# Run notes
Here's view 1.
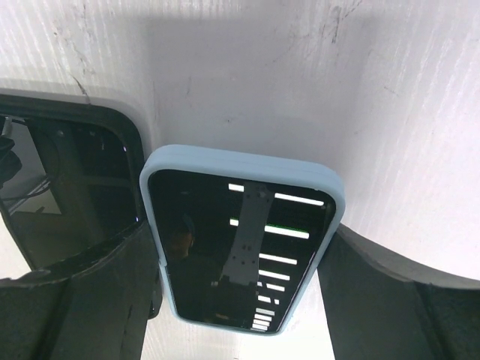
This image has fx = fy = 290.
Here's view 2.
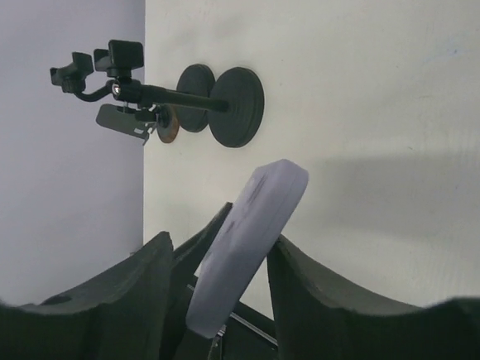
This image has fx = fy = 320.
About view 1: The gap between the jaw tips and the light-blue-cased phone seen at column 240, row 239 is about 1 in.
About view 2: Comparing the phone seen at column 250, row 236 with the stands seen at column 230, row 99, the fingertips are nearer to the phone.
